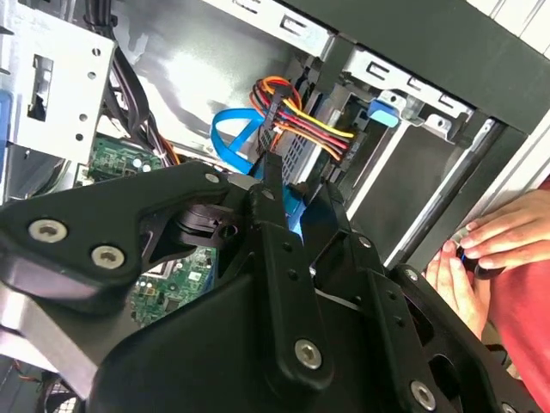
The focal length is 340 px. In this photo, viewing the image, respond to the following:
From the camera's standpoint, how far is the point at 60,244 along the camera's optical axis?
65 millimetres

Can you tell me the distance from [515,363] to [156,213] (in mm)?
760

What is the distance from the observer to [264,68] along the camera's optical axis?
1.044 ft

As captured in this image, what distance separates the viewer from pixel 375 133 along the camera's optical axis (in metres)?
0.20

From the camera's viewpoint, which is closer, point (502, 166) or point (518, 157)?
point (502, 166)

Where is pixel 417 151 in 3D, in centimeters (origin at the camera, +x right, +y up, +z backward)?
(11.1, 4.0, -26.1)

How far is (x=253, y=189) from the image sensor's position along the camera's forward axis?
0.12 metres

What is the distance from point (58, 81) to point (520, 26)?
1.369 feet

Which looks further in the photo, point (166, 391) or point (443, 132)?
point (443, 132)

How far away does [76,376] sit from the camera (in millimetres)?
62

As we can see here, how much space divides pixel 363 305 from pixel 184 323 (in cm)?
5.1

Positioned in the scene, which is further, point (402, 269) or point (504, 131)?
point (504, 131)

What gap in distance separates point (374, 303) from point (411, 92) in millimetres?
127

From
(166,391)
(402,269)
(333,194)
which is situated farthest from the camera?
(333,194)

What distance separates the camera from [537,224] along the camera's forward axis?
1.360ft

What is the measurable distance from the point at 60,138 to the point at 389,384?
0.553ft

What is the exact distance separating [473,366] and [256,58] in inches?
11.58

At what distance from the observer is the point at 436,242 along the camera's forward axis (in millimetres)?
224

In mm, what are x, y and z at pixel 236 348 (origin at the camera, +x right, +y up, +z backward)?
(-7, -29, -68)

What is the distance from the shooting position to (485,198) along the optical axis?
1.481 feet

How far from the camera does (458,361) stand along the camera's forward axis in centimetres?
9.3

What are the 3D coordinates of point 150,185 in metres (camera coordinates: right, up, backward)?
(-0.034, 0.005, -0.095)

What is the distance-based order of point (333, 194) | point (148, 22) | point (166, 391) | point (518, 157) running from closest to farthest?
1. point (166, 391)
2. point (333, 194)
3. point (148, 22)
4. point (518, 157)
